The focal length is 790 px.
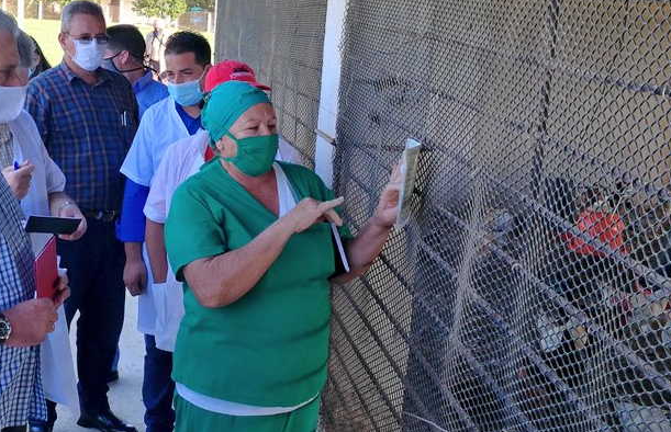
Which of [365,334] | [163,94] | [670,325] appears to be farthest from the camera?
[163,94]

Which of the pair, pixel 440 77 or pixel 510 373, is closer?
pixel 510 373

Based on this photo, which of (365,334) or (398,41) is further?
(365,334)

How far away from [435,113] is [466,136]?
0.22 m

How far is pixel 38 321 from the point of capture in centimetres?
208

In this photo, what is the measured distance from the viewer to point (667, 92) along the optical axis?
1493 mm

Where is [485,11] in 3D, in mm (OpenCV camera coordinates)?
(420, -574, 2248)

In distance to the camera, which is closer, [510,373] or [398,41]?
[510,373]

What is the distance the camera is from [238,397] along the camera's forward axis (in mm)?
2418

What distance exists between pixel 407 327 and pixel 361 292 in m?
0.72

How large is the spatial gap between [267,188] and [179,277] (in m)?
0.41

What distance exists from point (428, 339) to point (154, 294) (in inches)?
52.6

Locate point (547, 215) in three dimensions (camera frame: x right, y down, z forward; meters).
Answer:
(0.50, 0.00, 1.88)

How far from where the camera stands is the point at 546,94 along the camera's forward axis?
195 centimetres

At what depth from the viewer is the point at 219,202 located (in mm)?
2408

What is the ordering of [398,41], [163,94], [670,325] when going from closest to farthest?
[670,325], [398,41], [163,94]

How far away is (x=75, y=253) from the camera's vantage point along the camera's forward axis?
3619 mm

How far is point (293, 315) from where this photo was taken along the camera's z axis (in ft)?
7.97

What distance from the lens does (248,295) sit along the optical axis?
238 cm

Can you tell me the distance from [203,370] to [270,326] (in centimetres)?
26

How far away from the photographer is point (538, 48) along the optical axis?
78.9 inches

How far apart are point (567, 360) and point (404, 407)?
42.7 inches

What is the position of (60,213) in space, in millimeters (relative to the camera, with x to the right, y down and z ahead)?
(-1054, -11, 2978)
